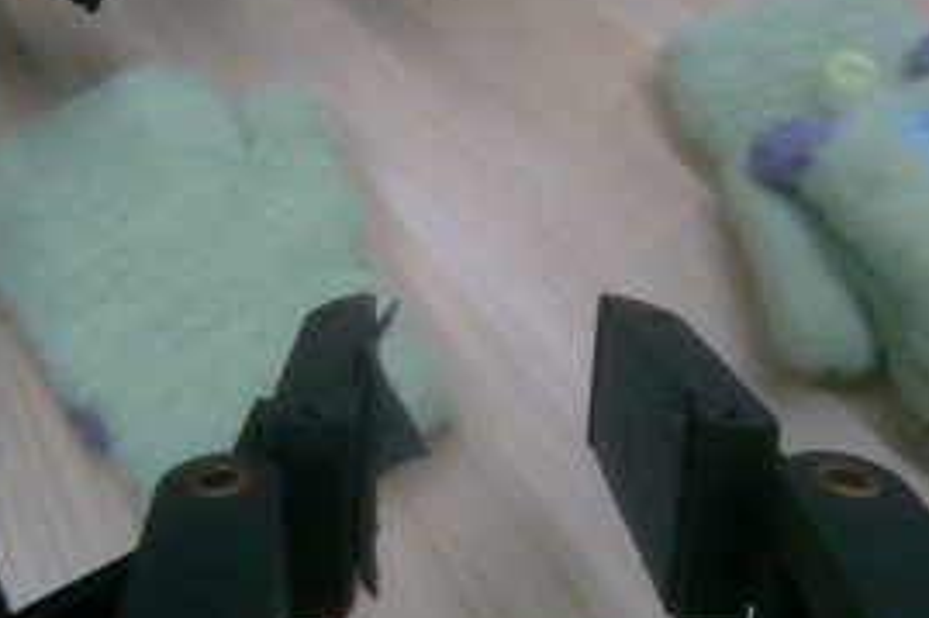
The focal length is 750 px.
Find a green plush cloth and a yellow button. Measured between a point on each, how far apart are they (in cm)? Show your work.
Green plush cloth: pixel (160, 226), depth ≈ 15.3 cm
Yellow button: pixel (851, 70), depth ≈ 15.8 cm
Gap across the image ≈ 14.9 cm
Depth gap = 15.8 − 15.3 = 0.5 cm
Total distance = √(gap across the image² + depth gap²) = √(14.9² + 0.5²) = 14.9 cm
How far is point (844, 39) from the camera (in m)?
0.16
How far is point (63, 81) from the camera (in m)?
0.21
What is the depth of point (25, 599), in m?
0.14
